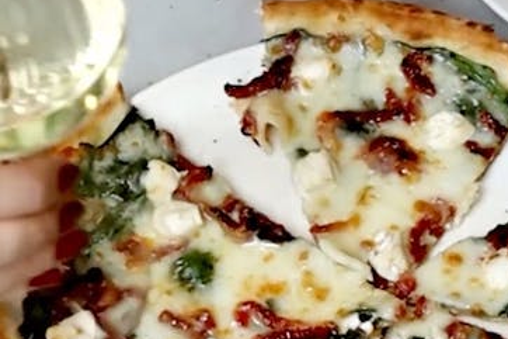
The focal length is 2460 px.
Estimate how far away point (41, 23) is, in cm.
81.1
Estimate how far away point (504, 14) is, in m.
1.086
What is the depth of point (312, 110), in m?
1.113
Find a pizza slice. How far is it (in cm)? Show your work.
Position in the image: (382, 120)
Endpoints: (281, 2), (463, 213)
Apparent span = sqrt((463 - 281)^2 + (213 - 2)^2) = 279 px
Actual span ≈ 12.5 cm
Distance = focal length * actual span / apparent span = 2460 * 12.5 / 279 = 110.2 cm
